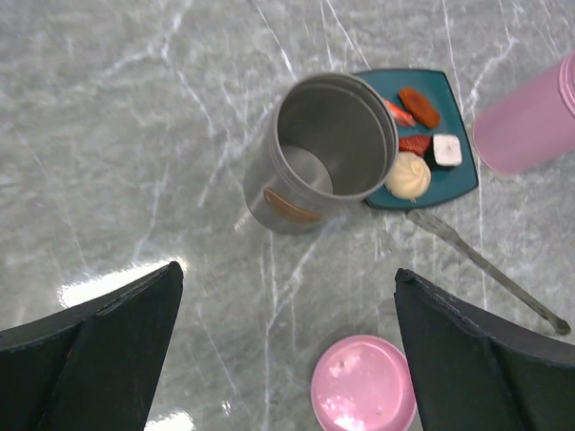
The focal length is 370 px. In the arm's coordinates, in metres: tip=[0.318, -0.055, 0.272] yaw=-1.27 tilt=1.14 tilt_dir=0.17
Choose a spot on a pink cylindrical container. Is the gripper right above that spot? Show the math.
Pink cylindrical container: at (556, 113)
Going straight down, the gripper lands at: (227, 303)
Error right in the image ≈ 0.338 m
Error up in the image ≈ 0.212 m
Image right, in the arm's axes = (cos(yaw), sin(yaw)) = (cos(-1.27), sin(-1.27)) = (0.296, -0.955)
Image up, in the arm's axes = (-sin(yaw), cos(yaw)) = (0.955, 0.296)
Move = error right × image right + error up × image up = 0.338 × (0.296, -0.955) + 0.212 × (0.955, 0.296) = (0.303, -0.260) m
Target = tip + move = (0.318, -0.055) + (0.303, -0.260) = (0.621, -0.315) m
Distance to move = √(0.303² + (-0.260)²) = 0.399 m
Lined up (within 0.02 m)? 0.399 ≥ 0.02, so no
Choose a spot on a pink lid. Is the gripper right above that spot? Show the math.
Pink lid: at (363, 400)
Going straight down, the gripper lands at: (227, 303)
Error right in the image ≈ 0.151 m
Error up in the image ≈ -0.099 m
Image right, in the arm's axes = (cos(yaw), sin(yaw)) = (cos(-1.27), sin(-1.27)) = (0.296, -0.955)
Image up, in the arm's axes = (-sin(yaw), cos(yaw)) = (0.955, 0.296)
Move = error right × image right + error up × image up = 0.151 × (0.296, -0.955) + (-0.099) × (0.955, 0.296) = (-0.050, -0.174) m
Target = tip + move = (0.318, -0.055) + (-0.050, -0.174) = (0.268, -0.229) m
Distance to move = √((-0.050)² + (-0.174)²) = 0.181 m
Lined up (within 0.02 m)? 0.181 ≥ 0.02, so no
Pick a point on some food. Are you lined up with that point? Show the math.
Food: at (419, 105)
Going straight down, the gripper lands at: (227, 303)
Error right in the image ≈ 0.227 m
Error up in the image ≈ 0.258 m
Image right, in the arm's axes = (cos(yaw), sin(yaw)) = (cos(-1.27), sin(-1.27)) = (0.296, -0.955)
Image up, in the arm's axes = (-sin(yaw), cos(yaw)) = (0.955, 0.296)
Move = error right × image right + error up × image up = 0.227 × (0.296, -0.955) + 0.258 × (0.955, 0.296) = (0.314, -0.140) m
Target = tip + move = (0.318, -0.055) + (0.314, -0.140) = (0.632, -0.195) m
Distance to move = √(0.314² + (-0.140)²) = 0.344 m
Lined up (within 0.02 m)? 0.344 ≥ 0.02, so no
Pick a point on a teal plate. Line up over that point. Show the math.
Teal plate: at (450, 183)
Going straight down, the gripper lands at: (227, 303)
Error right in the image ≈ 0.273 m
Error up in the image ≈ 0.159 m
Image right, in the arm's axes = (cos(yaw), sin(yaw)) = (cos(-1.27), sin(-1.27)) = (0.296, -0.955)
Image up, in the arm's axes = (-sin(yaw), cos(yaw)) = (0.955, 0.296)
Move = error right × image right + error up × image up = 0.273 × (0.296, -0.955) + 0.159 × (0.955, 0.296) = (0.233, -0.214) m
Target = tip + move = (0.318, -0.055) + (0.233, -0.214) = (0.551, -0.269) m
Distance to move = √(0.233² + (-0.214)²) = 0.316 m
Already lined up (within 0.02 m)? 0.316 ≥ 0.02, so no
